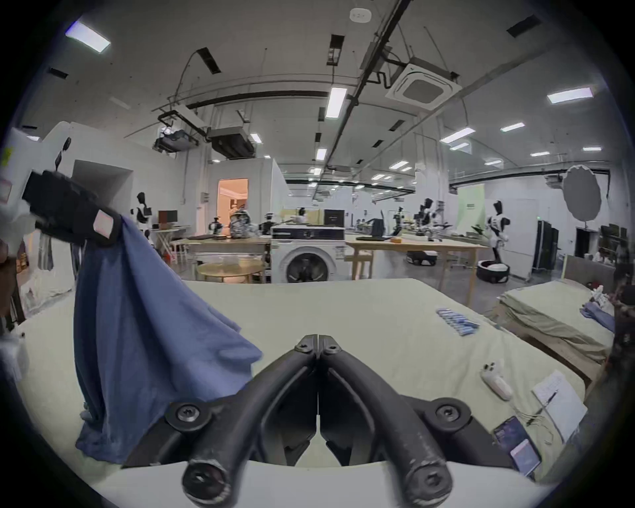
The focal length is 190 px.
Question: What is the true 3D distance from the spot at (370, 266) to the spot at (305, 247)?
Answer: 4.9 ft

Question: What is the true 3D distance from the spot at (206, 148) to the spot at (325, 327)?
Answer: 23.2 ft

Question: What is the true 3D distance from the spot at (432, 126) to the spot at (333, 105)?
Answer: 15.5 ft

